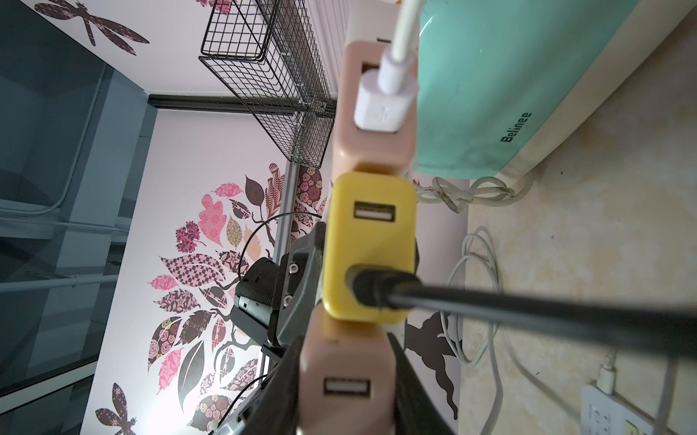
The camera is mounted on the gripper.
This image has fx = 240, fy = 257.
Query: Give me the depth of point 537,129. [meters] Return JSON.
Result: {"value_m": 0.256}
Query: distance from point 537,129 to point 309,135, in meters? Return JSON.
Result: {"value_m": 0.516}
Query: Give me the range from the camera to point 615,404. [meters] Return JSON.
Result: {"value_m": 0.182}
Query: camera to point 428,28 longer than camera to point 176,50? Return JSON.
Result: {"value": false}
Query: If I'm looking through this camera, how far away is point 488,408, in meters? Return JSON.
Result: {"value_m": 0.366}
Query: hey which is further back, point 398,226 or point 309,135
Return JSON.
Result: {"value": "point 309,135"}
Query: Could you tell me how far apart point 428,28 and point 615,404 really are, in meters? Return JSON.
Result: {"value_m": 0.307}
